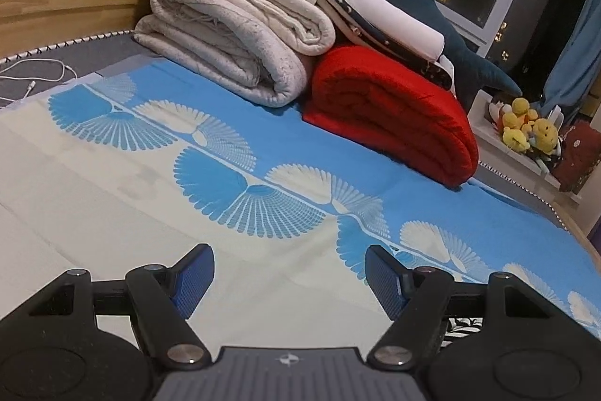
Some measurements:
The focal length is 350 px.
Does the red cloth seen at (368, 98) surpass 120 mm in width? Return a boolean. true
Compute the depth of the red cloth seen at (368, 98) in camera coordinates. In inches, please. 36.0 in
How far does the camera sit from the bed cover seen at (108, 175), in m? 0.455 m
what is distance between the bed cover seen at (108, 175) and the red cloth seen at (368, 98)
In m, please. 0.683 m
